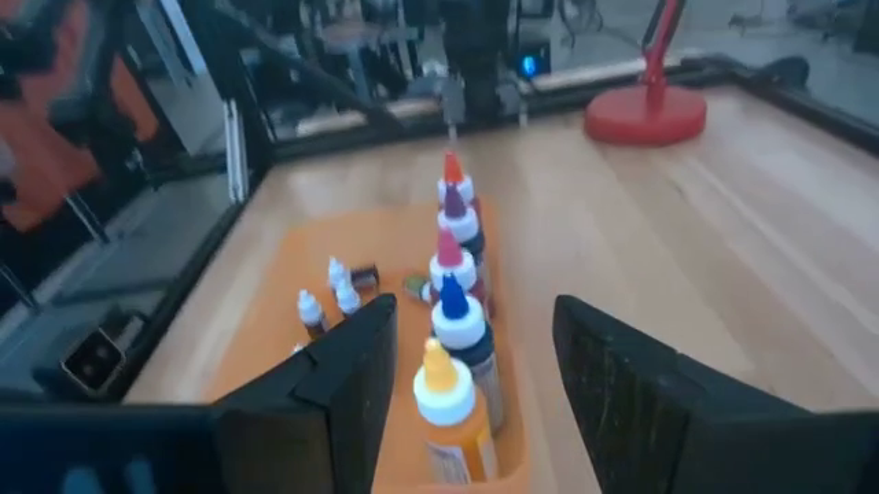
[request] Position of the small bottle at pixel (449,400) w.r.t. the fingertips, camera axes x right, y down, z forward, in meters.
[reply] -0.006, 0.047, 0.081
